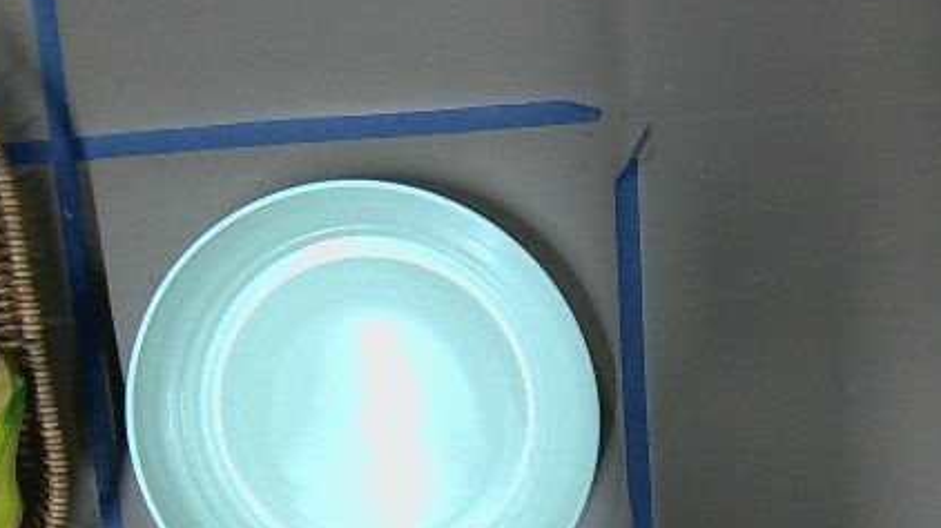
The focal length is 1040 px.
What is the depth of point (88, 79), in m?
0.431
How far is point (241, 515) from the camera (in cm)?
45.1
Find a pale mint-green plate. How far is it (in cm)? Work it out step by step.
Pixel: (364, 404)
Endpoints: (128, 393), (597, 436)
Size in the image = sqrt((597 - 128)**2 + (436 - 393)**2) = 471 px
Physical size ~ 19.4 cm
Distance from the camera = focal length * physical size / size in the image = 1040 * 19.4 / 471 = 42.8 cm
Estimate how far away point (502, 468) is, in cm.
44.5
